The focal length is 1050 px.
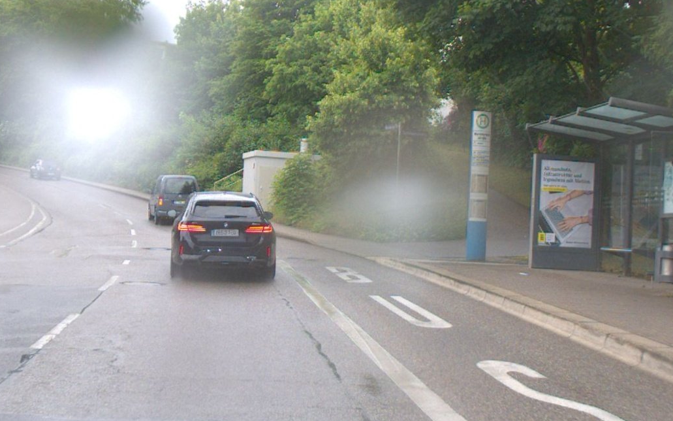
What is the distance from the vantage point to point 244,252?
17780 millimetres

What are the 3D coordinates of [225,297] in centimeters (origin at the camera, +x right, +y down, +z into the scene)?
(-167, 125, 1584)

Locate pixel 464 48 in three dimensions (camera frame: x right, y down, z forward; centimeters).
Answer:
(296, -360, 2468)

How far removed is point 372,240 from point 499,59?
8.14 m

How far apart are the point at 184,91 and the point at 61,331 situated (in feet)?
220

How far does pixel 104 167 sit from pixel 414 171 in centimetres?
4476

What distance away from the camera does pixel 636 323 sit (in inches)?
491

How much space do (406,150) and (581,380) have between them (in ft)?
90.8

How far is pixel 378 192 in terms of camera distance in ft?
128

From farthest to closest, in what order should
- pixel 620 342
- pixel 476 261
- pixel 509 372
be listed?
1. pixel 476 261
2. pixel 620 342
3. pixel 509 372

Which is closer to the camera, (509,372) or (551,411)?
(551,411)

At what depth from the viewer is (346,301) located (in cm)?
1576

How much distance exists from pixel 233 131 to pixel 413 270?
3718 centimetres

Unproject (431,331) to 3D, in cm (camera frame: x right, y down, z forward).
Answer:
(111, 135, 1250)

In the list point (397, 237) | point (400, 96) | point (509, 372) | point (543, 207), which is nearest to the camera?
point (509, 372)

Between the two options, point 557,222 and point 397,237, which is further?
point 397,237

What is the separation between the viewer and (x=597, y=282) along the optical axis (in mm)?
18761

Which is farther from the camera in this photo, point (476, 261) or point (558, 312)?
point (476, 261)

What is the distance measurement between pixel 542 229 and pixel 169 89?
5816 cm

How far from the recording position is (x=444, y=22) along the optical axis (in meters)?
24.0

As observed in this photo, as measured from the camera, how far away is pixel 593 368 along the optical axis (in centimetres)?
1029

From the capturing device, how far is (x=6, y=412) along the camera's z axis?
7.17m

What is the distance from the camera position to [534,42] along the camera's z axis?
2371 cm
